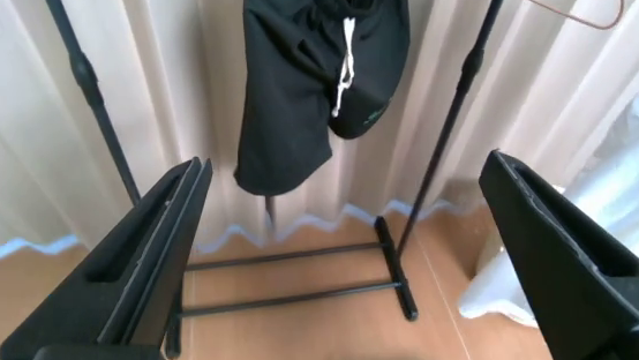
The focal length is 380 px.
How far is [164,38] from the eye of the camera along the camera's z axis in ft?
2.739

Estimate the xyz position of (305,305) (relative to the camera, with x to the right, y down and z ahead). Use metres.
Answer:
(-0.049, 0.433, 1.301)

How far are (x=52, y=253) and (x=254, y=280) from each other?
0.784 m

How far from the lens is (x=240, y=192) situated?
129.5cm

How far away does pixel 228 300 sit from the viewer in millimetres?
1302

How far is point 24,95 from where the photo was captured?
0.916m

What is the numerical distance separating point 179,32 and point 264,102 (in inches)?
15.19

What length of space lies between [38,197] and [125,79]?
0.575 metres

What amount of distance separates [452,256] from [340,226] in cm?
45.2

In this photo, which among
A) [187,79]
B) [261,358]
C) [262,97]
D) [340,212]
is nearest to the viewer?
[262,97]

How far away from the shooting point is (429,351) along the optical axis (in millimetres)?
1215

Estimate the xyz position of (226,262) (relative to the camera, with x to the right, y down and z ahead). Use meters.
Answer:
(-0.342, 0.305, 1.389)

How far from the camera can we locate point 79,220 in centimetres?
128.5

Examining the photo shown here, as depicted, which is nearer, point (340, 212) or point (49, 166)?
point (49, 166)

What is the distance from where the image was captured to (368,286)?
4.422ft

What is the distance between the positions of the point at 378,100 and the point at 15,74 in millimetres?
850

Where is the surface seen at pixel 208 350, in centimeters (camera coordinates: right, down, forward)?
(-35.2, 53.9, 118.3)

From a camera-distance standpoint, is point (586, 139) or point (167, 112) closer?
point (167, 112)

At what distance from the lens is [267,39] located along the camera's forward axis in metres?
0.536

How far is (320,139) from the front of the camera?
0.799 m

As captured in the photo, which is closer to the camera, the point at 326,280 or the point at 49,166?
the point at 49,166

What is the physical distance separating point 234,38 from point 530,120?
99.8 cm

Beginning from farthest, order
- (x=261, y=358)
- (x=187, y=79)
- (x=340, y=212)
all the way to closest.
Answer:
(x=340, y=212) → (x=261, y=358) → (x=187, y=79)
